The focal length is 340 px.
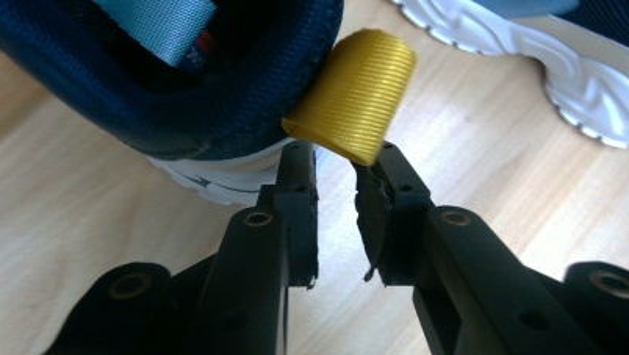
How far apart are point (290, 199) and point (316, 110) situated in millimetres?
26

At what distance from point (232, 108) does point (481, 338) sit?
0.075 meters

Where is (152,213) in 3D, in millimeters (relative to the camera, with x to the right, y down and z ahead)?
(-72, 16, 150)

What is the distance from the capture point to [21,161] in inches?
5.51

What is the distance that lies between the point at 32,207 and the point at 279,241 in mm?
132

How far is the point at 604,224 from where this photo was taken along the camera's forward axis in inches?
7.97

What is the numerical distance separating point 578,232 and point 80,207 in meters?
0.262

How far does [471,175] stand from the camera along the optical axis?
18.4 cm

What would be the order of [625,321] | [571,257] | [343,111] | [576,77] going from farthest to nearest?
[571,257] → [576,77] → [343,111] → [625,321]

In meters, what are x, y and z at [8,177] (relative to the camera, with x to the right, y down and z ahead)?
(-0.126, 0.000, 0.139)

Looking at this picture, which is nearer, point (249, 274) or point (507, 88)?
point (249, 274)

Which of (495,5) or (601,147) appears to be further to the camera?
(601,147)

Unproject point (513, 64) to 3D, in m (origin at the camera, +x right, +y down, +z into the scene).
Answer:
(0.113, -0.064, 0.190)

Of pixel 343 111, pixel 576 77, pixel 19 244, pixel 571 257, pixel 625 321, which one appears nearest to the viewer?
pixel 625 321

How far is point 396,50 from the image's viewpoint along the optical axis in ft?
0.269

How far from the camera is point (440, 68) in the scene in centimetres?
18.1

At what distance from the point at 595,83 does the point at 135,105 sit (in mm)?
206

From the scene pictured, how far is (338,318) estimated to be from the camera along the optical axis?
16.7 cm

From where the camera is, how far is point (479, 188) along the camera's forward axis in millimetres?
185

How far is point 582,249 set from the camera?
199 mm

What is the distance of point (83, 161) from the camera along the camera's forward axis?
14.5 centimetres

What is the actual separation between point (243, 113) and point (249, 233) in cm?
3.5

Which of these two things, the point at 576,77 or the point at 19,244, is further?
the point at 576,77
